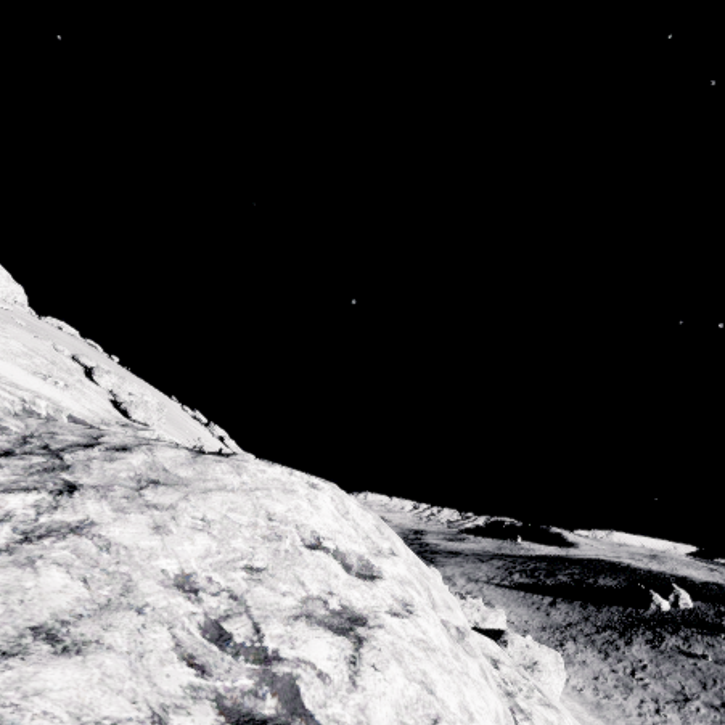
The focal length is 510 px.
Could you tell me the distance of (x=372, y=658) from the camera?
500 centimetres

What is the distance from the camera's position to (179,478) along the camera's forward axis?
6.32 metres

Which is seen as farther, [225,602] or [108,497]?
[108,497]

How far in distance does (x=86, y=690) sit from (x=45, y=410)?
7.37 m

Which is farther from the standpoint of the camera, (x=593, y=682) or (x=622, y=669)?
(x=622, y=669)

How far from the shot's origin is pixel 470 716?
517 centimetres

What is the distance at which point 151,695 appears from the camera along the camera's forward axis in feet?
10.8

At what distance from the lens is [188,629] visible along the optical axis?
4.24 meters

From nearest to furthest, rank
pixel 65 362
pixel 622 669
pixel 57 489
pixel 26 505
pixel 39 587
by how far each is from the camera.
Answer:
1. pixel 39 587
2. pixel 26 505
3. pixel 57 489
4. pixel 65 362
5. pixel 622 669

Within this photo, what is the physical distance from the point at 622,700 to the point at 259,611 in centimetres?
4369

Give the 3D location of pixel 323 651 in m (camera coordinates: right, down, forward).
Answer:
(-0.39, 2.86, 4.73)

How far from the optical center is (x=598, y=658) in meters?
44.7

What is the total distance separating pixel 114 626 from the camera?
374 centimetres

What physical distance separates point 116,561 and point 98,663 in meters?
1.30

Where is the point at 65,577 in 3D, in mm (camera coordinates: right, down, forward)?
(-2503, 1822, 3912)

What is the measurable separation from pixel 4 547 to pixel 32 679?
1598mm

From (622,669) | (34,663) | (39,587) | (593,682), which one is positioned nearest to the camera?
(34,663)

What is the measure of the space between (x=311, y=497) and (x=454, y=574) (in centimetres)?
6876

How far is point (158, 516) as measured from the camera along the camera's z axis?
5.35m

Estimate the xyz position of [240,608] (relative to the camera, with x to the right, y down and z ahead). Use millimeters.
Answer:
(-1231, 2487, 4800)

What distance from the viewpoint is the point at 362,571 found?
668 centimetres

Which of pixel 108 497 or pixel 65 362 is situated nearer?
pixel 108 497

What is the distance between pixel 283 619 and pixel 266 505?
1.85 meters
